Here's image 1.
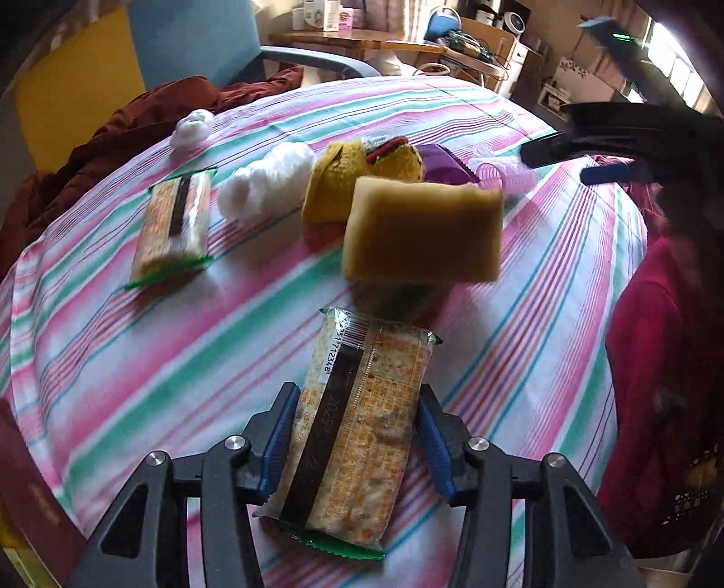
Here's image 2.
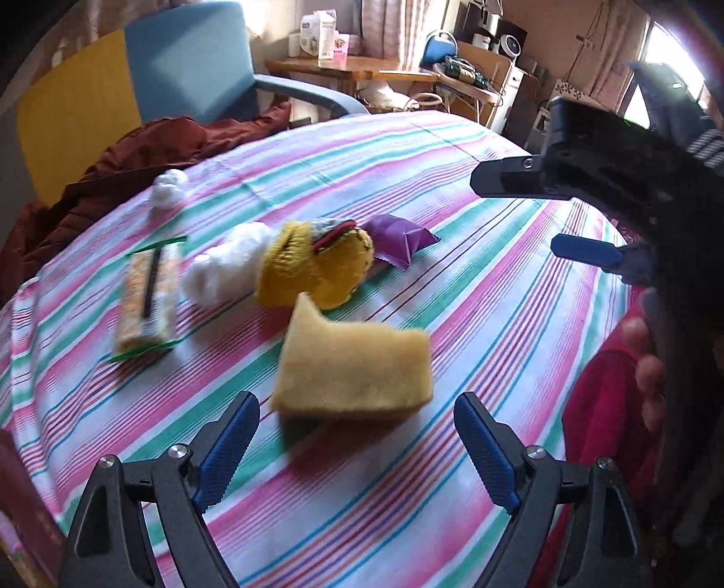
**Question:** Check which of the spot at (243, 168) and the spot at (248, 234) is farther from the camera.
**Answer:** I'd go with the spot at (243, 168).

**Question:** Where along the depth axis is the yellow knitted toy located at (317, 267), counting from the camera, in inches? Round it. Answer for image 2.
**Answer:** 6 inches from the camera.

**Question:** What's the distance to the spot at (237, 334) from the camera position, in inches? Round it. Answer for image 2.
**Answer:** 7 inches or so.

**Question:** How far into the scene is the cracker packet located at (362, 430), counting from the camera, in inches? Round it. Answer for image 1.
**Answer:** It's 4 inches away.

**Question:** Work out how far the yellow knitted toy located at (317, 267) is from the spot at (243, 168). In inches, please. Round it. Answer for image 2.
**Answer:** Somewhere around 8 inches.

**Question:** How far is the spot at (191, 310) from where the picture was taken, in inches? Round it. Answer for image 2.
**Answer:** 7 inches, roughly.

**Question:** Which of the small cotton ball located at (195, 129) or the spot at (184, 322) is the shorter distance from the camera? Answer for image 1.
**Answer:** Looks like the spot at (184, 322).

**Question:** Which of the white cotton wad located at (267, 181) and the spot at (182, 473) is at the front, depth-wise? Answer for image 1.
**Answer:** the spot at (182, 473)

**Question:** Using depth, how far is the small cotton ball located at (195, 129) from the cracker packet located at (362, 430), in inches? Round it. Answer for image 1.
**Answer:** Just about 11 inches.

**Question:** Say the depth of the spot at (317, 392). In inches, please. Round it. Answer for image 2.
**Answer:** Looks like 5 inches.

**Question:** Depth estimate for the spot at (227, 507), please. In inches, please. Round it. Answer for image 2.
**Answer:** Looks like 5 inches.

